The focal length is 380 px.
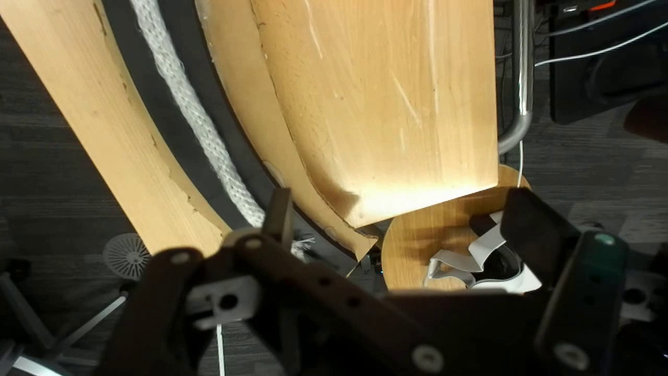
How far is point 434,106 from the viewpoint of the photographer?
0.439m

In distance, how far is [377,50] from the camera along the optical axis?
1.311ft

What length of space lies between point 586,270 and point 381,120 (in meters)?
0.356

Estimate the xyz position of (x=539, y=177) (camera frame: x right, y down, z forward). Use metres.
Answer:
(0.786, -0.044, 1.479)

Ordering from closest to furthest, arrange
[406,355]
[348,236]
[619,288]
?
[406,355] < [619,288] < [348,236]

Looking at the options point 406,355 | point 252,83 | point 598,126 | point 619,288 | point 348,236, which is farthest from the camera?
point 598,126

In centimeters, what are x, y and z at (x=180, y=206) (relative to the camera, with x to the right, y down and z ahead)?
(-18.3, 2.1, 45.3)

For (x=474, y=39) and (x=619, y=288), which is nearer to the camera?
(x=619, y=288)

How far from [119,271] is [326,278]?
159.8cm

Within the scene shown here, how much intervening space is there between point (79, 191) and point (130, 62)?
1281mm

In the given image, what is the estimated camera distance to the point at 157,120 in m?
0.336

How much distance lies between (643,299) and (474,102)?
0.363 metres

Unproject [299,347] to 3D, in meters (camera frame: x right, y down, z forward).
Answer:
(-0.009, 0.042, 0.100)

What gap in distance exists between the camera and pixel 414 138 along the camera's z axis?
0.455 m

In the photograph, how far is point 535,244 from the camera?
13.7 centimetres

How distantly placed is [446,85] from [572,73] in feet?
0.933

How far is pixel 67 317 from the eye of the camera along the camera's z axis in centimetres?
152.5

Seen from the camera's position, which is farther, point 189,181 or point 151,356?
point 189,181

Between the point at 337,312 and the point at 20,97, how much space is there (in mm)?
1567

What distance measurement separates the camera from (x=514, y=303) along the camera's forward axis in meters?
0.092

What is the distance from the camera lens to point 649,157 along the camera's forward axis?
1.505 m

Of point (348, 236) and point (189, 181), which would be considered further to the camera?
point (348, 236)

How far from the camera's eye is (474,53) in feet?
1.371
